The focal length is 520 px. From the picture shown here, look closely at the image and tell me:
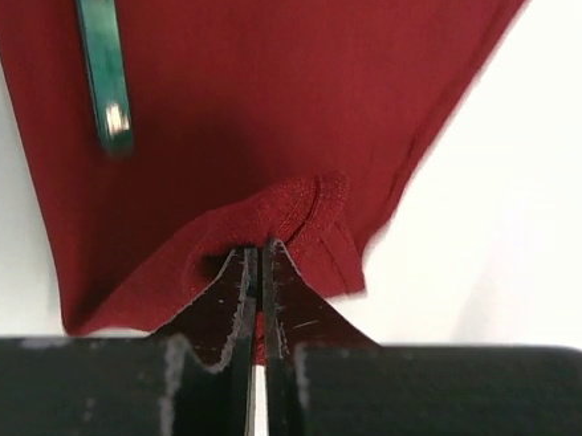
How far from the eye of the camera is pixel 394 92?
26.4cm

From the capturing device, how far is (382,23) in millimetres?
249

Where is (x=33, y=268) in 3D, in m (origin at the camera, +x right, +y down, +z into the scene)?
(-0.100, 0.019, 0.196)

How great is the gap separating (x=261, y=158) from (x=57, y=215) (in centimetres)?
8.9

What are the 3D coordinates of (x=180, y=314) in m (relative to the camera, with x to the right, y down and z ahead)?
(-0.020, 0.017, 0.092)

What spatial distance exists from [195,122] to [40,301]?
0.309 feet

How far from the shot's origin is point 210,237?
0.17 m

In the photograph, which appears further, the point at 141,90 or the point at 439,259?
the point at 439,259

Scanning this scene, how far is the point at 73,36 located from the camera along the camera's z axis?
173 millimetres

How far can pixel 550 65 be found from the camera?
329mm

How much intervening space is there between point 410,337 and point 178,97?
0.702 ft

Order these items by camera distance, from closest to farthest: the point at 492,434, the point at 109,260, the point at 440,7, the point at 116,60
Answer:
the point at 492,434
the point at 116,60
the point at 109,260
the point at 440,7

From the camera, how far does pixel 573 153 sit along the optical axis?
366mm

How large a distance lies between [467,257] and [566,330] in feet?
0.51

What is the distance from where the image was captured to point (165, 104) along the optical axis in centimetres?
19.8

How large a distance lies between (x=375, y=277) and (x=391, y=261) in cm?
1.3

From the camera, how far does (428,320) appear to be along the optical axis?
33.5 centimetres

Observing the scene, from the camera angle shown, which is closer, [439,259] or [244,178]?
[244,178]

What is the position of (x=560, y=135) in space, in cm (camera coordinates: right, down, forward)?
(18.1, -5.6, 35.3)

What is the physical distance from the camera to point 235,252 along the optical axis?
0.13 metres

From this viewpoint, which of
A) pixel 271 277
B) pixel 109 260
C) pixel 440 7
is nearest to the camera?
pixel 271 277

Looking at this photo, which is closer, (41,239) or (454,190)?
(41,239)

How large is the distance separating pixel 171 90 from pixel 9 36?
0.06 meters
